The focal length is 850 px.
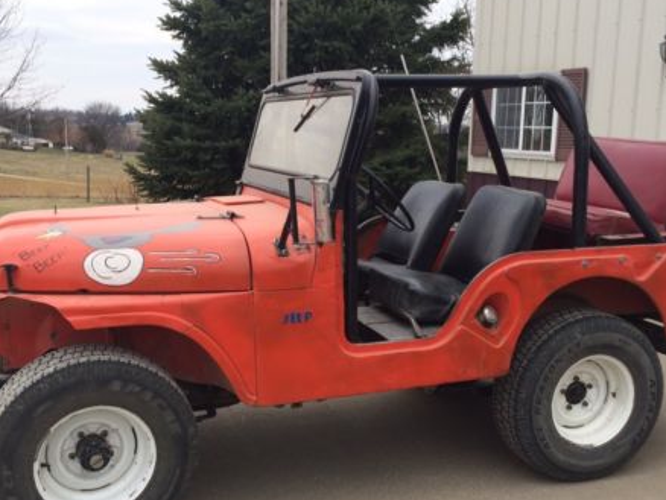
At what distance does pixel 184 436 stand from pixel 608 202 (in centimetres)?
262

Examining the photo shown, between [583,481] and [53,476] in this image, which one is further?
[583,481]

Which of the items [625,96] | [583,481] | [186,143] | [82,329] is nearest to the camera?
[82,329]

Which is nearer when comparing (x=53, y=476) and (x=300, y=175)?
(x=53, y=476)

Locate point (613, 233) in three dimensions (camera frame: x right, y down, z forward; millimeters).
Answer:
(1364, -80, 4110)

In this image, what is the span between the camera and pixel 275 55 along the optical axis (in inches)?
364

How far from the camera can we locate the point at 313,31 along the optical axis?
12.6 metres

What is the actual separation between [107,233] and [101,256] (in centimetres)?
18

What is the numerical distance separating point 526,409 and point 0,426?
7.24ft

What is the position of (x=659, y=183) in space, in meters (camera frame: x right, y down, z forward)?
(1.66, -0.34, 4.30)

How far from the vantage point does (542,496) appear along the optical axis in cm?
374

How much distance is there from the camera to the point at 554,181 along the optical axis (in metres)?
9.15

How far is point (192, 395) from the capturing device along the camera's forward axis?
12.5ft

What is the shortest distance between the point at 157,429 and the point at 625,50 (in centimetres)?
646

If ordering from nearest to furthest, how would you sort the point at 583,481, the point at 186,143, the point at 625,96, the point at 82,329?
the point at 82,329, the point at 583,481, the point at 625,96, the point at 186,143

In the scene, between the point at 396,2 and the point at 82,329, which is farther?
the point at 396,2

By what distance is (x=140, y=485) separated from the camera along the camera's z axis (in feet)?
10.8

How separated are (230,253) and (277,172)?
101 centimetres

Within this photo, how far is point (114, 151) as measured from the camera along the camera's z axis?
147ft

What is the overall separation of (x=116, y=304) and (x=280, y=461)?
1.42 metres

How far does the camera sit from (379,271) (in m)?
4.30

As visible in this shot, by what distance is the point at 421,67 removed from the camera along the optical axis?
13.7 metres

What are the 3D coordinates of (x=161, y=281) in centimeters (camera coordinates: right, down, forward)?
(-66, 12, 326)
